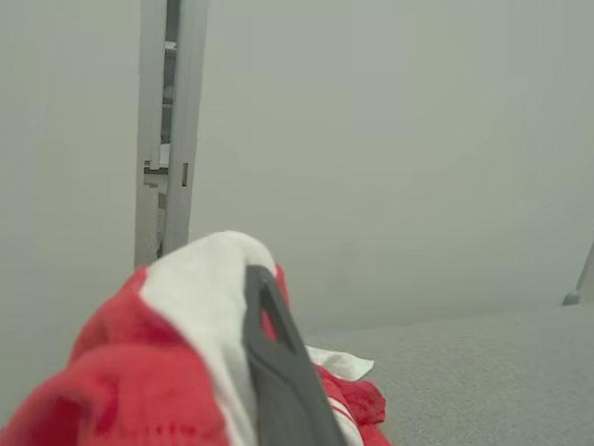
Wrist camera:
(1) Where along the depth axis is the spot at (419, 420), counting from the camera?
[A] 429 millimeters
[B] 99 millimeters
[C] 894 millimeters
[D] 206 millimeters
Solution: A
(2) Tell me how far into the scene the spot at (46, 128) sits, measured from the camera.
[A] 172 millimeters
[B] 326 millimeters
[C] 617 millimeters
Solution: C
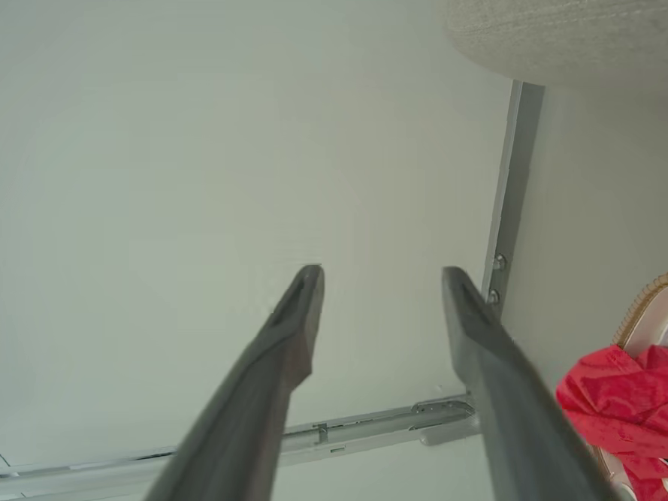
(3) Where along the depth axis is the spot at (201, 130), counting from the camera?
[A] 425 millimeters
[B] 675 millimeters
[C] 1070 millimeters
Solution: B
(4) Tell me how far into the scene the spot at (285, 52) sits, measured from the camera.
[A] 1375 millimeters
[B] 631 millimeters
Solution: B
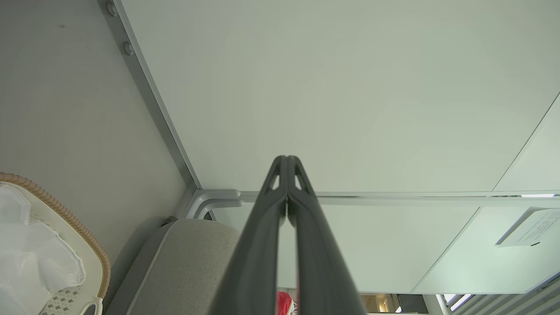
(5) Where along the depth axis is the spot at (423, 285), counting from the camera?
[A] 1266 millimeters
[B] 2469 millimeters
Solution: A
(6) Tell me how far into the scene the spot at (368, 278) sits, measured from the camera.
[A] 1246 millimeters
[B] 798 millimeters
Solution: A
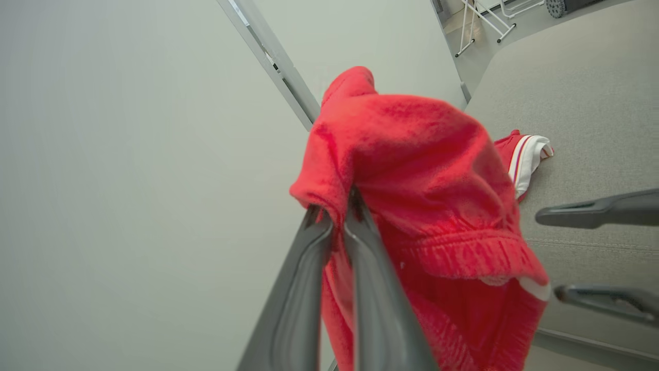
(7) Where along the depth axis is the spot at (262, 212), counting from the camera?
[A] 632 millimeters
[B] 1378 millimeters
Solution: A
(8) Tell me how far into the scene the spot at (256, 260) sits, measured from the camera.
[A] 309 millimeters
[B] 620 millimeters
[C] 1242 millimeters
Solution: B
